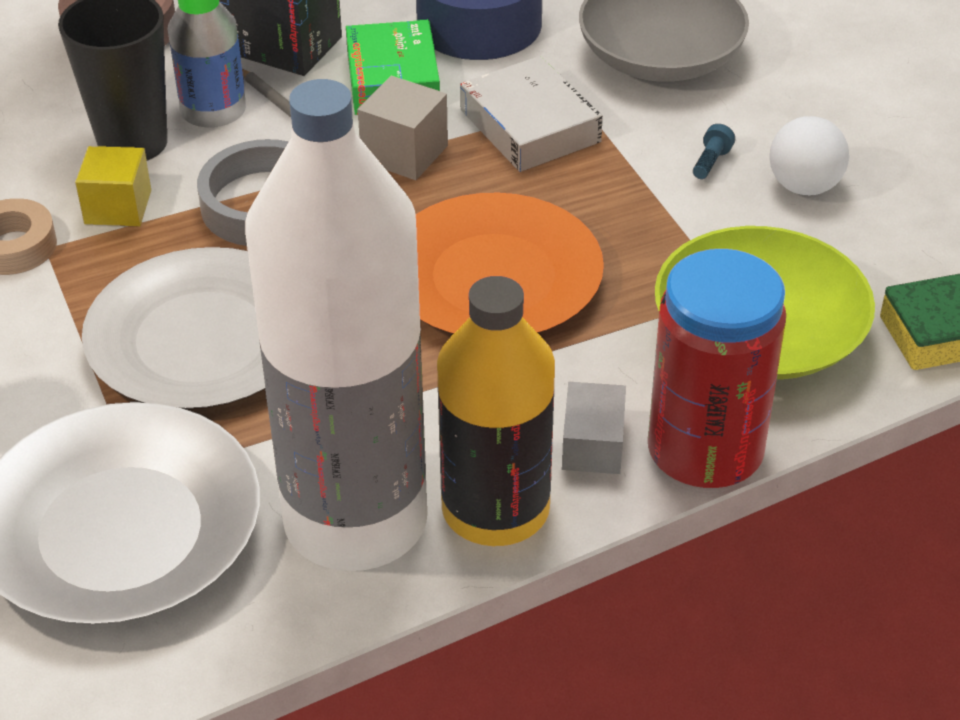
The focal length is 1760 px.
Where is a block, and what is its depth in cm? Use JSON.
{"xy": [593, 427], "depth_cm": 108.1}
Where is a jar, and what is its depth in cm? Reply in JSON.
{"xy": [716, 367], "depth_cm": 100.4}
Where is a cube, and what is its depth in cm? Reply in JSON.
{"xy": [113, 186], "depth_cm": 123.7}
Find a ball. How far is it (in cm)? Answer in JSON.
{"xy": [809, 155], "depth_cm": 124.5}
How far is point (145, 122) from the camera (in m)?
1.291
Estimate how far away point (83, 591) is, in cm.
102.3
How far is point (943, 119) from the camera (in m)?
1.350
